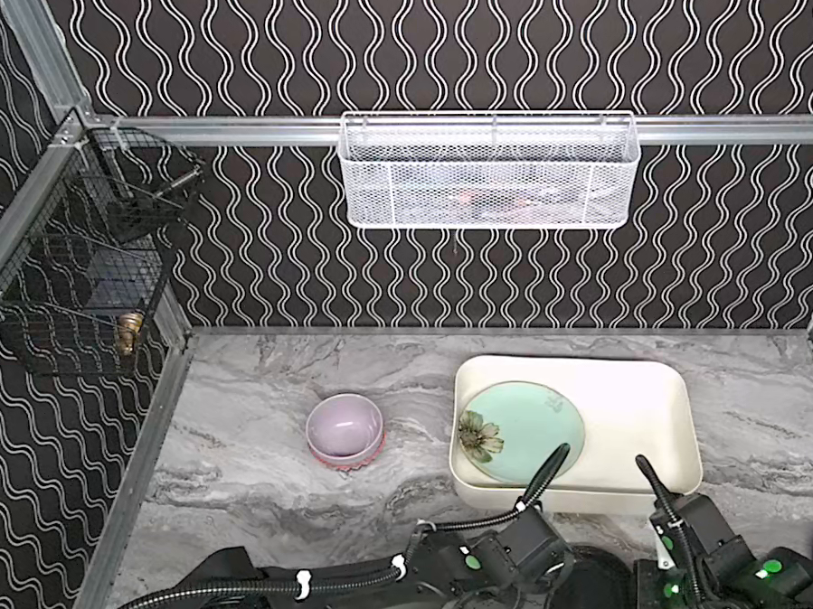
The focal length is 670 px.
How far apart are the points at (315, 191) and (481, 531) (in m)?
0.640
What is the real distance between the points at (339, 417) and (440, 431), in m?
0.165
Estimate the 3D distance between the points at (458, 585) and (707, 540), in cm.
25.0
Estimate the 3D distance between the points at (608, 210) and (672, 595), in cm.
50.8
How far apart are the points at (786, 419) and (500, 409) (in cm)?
47.5
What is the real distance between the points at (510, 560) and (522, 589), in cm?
8.0
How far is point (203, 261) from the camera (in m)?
1.158
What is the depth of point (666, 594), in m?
0.737
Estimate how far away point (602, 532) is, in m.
0.982
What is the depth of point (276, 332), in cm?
123.1
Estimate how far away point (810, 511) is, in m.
0.998
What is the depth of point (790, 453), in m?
1.072
